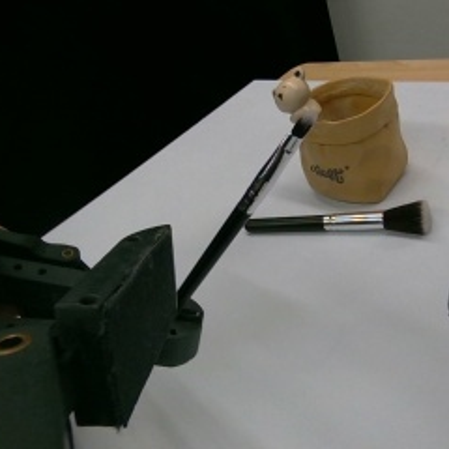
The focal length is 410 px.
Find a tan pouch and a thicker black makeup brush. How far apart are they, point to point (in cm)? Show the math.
Tan pouch: pixel (356, 141), depth ≈ 28.3 cm
Thicker black makeup brush: pixel (341, 221), depth ≈ 30.3 cm
Offset in the image plane ≈ 5.6 cm
Depth offset = 30.3 - 28.3 = 2.0 cm
Straight-line distance = √(offset in the image plane² + depth offset²) = √(5.6² + 2.0²) = 5.9 cm
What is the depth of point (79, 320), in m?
0.067
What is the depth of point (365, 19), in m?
1.462
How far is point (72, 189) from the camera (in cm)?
98.8
